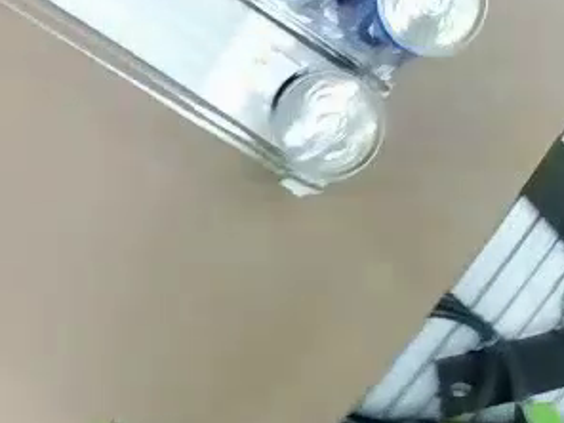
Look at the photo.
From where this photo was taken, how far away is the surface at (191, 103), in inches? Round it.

I'd say 17in.

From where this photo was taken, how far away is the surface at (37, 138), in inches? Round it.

I'd say 17in.

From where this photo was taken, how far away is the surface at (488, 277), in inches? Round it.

I'd say 25in.

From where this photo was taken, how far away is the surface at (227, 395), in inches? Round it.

I'd say 19in.

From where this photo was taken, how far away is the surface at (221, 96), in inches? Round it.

I'd say 17in.

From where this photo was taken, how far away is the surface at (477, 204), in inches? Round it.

I'd say 18in.

